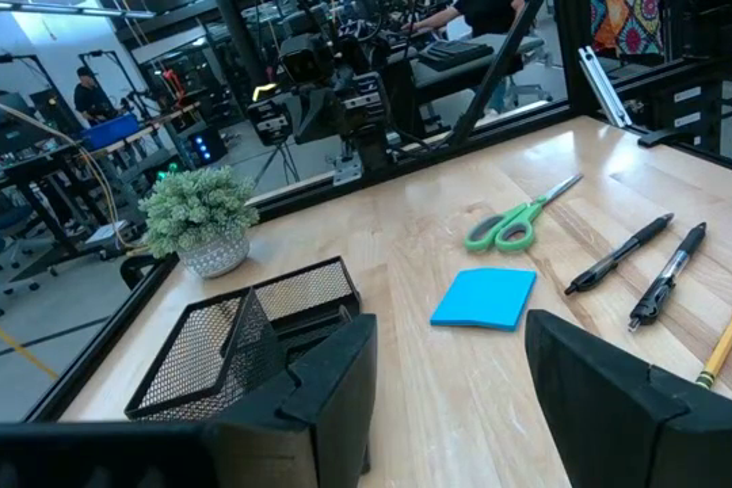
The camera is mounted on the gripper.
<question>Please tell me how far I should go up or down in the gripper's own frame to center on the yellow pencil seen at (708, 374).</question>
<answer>10.0 cm down.</answer>
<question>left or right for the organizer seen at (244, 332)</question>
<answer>left</answer>
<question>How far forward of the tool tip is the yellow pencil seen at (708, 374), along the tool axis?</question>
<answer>About 11.7 cm.</answer>
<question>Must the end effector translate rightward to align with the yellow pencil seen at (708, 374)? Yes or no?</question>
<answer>Yes</answer>
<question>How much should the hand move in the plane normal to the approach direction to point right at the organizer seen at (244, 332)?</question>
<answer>11.6 cm left, 9.1 cm down.</answer>
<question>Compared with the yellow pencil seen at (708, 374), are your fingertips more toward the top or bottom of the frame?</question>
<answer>Top.</answer>
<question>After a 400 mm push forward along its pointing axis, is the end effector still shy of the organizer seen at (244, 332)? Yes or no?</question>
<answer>No</answer>
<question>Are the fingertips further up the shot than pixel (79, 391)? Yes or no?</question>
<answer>Yes.</answer>
